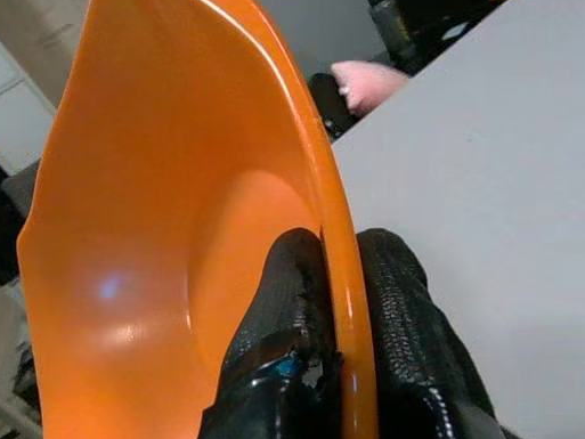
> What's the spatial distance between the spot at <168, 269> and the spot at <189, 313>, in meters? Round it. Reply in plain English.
Straight-line distance, the spot at <168, 269> to the spot at <189, 313>: 0.02 meters.
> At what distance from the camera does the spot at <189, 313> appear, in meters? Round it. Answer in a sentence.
The spot at <189, 313> sits 0.18 meters from the camera.
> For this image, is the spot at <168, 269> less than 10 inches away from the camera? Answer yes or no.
yes
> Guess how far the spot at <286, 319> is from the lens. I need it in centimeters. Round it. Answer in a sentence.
Measured from the camera, the spot at <286, 319> is 6 centimeters away.
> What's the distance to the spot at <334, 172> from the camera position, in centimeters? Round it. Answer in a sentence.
From where the picture was taken, the spot at <334, 172> is about 7 centimeters away.
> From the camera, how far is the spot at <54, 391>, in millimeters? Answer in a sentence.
The distance from the camera to the spot at <54, 391> is 192 millimeters.
